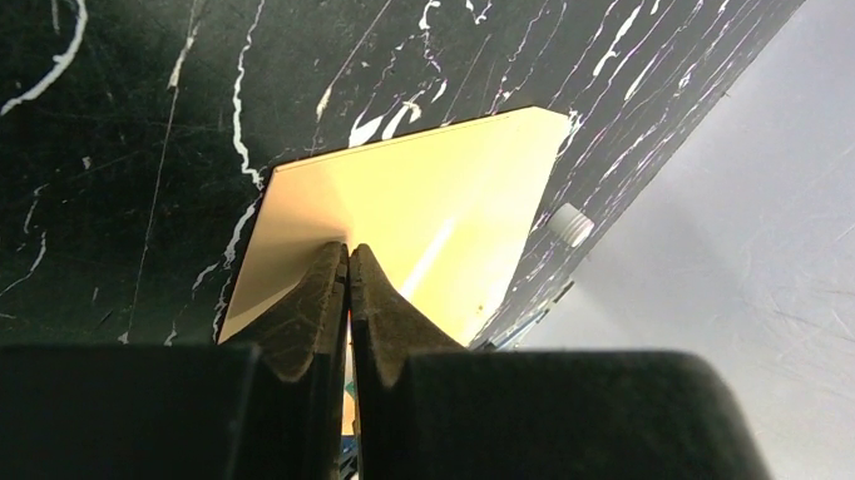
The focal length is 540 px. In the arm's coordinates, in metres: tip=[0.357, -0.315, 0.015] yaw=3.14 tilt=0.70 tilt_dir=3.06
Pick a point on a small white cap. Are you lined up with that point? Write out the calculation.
Small white cap: pixel (572, 226)
Going straight down, the gripper lands at: (340, 244)
Offset right in the picture ≈ 0.171 m
Offset up in the picture ≈ -0.151 m, ignoring height (the point only appears above the landing spot because of the viewpoint)
Picture right, in the arm's axes = (cos(yaw), sin(yaw)) = (cos(3.14), sin(3.14)) = (-1.000, 0.002)
Picture up, in the arm's axes = (-sin(yaw), cos(yaw)) = (-0.002, -1.000)
Move = offset right × picture right + offset up × picture up = 0.171 × (-1.000, 0.002) + (-0.151) × (-0.002, -1.000) = (-0.171, 0.151) m
New position = tip + move = (0.357, -0.315) + (-0.171, 0.151) = (0.186, -0.164) m
Length of the move = √((-0.171)² + 0.151²) = 0.228 m
Lined up (within 0.02 m)? 0.228 ≥ 0.02, so no
